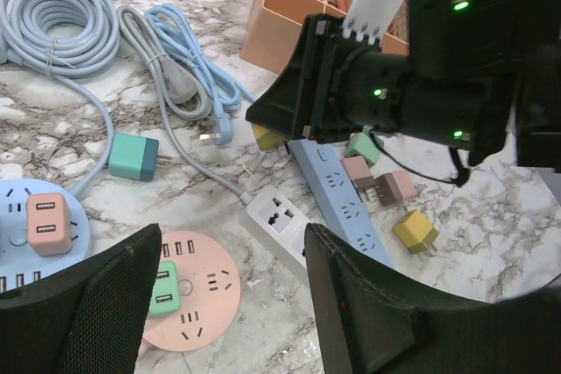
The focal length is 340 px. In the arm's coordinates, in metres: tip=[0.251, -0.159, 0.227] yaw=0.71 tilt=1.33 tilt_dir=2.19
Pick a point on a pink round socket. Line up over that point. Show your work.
Pink round socket: at (200, 290)
Going straight down, the gripper lands at: (177, 284)
Gap right in the picture ≈ 0.029 m
Gap up in the picture ≈ 0.003 m
Picture right, in the arm's axes = (cos(yaw), sin(yaw)) = (cos(0.71), sin(0.71)) = (0.758, 0.652)
Picture up, in the arm's axes = (-sin(yaw), cos(yaw)) = (-0.652, 0.758)
Move = gap right × picture right + gap up × picture up = 0.029 × (0.758, 0.652) + 0.003 × (-0.652, 0.758) = (0.020, 0.021) m
Target = tip + move = (0.251, -0.159) + (0.020, 0.021) = (0.271, -0.138) m
Distance to move = √(0.020² + 0.021²) = 0.029 m
Lined up already (within 0.02 m)? 0.029 ≥ 0.02, so no
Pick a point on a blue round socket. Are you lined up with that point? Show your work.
Blue round socket: at (5, 239)
Going straight down, the gripper lands at: (177, 284)
Gap right in the picture ≈ -0.136 m
Gap up in the picture ≈ 0.035 m
Picture right, in the arm's axes = (cos(yaw), sin(yaw)) = (cos(0.71), sin(0.71)) = (0.758, 0.652)
Picture up, in the arm's axes = (-sin(yaw), cos(yaw)) = (-0.652, 0.758)
Move = gap right × picture right + gap up × picture up = -0.136 × (0.758, 0.652) + 0.035 × (-0.652, 0.758) = (-0.126, -0.062) m
Target = tip + move = (0.251, -0.159) + (-0.126, -0.062) = (0.125, -0.221) m
Distance to move = √((-0.126)² + (-0.062)²) = 0.140 m
Lined up (within 0.02 m)? 0.140 ≥ 0.02, so no
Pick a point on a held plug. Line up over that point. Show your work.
Held plug: at (267, 138)
Going straight down, the gripper lands at: (177, 284)
Gap right in the picture ≈ 0.077 m
Gap up in the picture ≈ 0.146 m
Picture right, in the arm's axes = (cos(yaw), sin(yaw)) = (cos(0.71), sin(0.71)) = (0.758, 0.652)
Picture up, in the arm's axes = (-sin(yaw), cos(yaw)) = (-0.652, 0.758)
Move = gap right × picture right + gap up × picture up = 0.077 × (0.758, 0.652) + 0.146 × (-0.652, 0.758) = (-0.037, 0.161) m
Target = tip + move = (0.251, -0.159) + (-0.037, 0.161) = (0.214, 0.002) m
Distance to move = √((-0.037)² + 0.161²) = 0.165 m
Lined up already (within 0.02 m)? 0.165 ≥ 0.02, so no
